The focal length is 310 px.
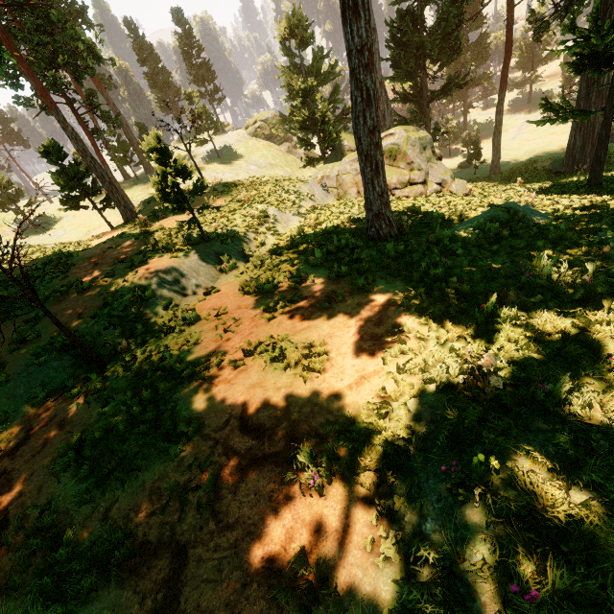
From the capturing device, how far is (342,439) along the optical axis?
14.0 ft

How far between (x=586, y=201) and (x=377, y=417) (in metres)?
13.4

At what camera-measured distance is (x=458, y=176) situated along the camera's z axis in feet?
117

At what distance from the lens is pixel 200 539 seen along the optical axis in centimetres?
369

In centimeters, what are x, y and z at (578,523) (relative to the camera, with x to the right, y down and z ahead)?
(201, 160, 227)

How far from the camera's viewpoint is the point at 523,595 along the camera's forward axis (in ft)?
6.67

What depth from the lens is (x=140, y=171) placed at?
5228cm

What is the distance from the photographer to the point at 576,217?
32.1ft

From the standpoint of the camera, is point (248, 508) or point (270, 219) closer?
point (248, 508)

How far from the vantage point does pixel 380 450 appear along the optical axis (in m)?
3.97

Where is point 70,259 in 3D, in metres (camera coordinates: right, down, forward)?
(-9.15, -1.84, 11.88)

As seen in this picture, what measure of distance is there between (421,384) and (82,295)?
32.9ft

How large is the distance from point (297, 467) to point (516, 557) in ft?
8.19

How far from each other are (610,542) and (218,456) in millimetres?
4273

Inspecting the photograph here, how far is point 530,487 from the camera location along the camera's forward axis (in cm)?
245

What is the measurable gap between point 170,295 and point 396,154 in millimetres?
15357

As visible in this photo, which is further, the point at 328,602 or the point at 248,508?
the point at 248,508

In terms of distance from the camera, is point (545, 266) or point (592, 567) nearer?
point (592, 567)

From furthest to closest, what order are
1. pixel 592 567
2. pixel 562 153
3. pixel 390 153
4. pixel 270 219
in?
pixel 562 153, pixel 390 153, pixel 270 219, pixel 592 567

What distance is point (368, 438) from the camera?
418cm

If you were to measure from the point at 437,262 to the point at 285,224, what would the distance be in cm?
857

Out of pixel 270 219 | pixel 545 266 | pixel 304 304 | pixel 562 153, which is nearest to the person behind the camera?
pixel 545 266

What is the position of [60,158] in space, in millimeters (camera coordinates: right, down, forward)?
(-15117, -9106, 18859)
